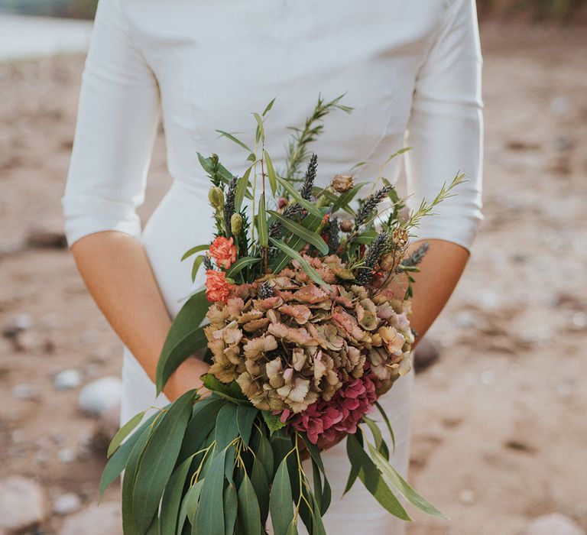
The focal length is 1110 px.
How much length does the long green leaf seen at [160, 458] have? Tell me briefly.
Roughly 0.15 m at its longest.
What depth does the camera see the sleeve cuff seen at [97, 217] at? Tell me briefly.
About 1.30 m.
I'd like to know the width of the long green leaf seen at [160, 458]. Tell me briefly.
About 0.03 m, judging by the image.
Out of the pink hydrangea and the rosemary sprig seen at [309, 134], which is closer in? Answer in a sentence.
The pink hydrangea sits closer.
